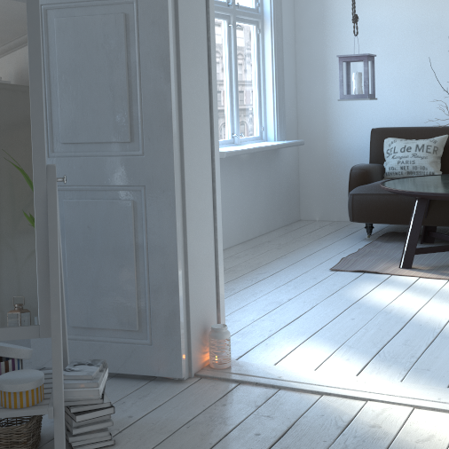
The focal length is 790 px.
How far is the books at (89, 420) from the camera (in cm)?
255.6
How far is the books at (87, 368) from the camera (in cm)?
255.2
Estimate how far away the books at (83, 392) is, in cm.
254.4
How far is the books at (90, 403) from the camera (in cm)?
254.8
